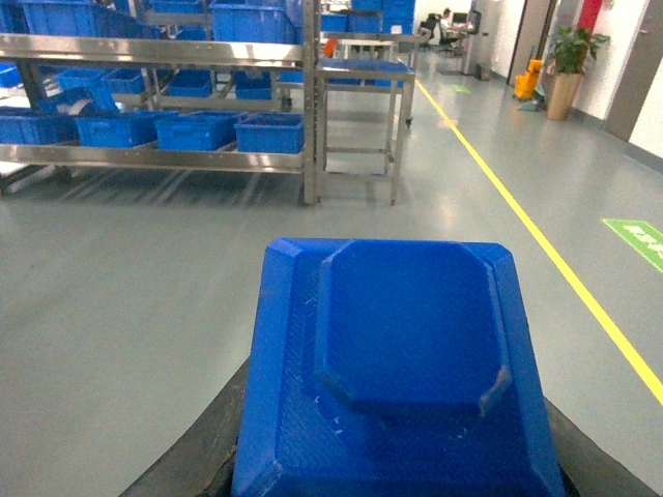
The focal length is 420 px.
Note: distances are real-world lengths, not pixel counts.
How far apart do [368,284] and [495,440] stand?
0.03 metres

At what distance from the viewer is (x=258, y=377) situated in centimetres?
6.5

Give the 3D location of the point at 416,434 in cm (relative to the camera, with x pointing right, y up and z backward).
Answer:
(1.1, -2.6, -6.2)

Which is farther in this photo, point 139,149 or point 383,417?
point 139,149

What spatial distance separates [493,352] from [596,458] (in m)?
0.03

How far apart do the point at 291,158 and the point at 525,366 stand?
2292 mm

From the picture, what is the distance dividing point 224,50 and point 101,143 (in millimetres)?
936

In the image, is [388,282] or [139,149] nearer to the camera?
[388,282]

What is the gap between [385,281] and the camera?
0.07 meters

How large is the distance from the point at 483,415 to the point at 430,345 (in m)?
0.01

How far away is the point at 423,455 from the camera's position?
0.06 m

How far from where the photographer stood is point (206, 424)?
0.07 m

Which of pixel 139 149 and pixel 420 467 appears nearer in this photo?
pixel 420 467

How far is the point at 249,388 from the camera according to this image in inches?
2.60

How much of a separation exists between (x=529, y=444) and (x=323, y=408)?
0.102ft

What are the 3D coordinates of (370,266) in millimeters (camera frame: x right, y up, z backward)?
(5, -1, -68)

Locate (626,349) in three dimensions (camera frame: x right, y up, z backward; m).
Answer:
(1.066, -0.338, -1.566)

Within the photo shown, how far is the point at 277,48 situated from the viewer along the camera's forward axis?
1.98 m

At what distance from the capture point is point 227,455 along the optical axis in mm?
62

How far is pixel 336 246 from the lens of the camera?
0.07m

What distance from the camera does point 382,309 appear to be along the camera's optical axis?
6.4 centimetres
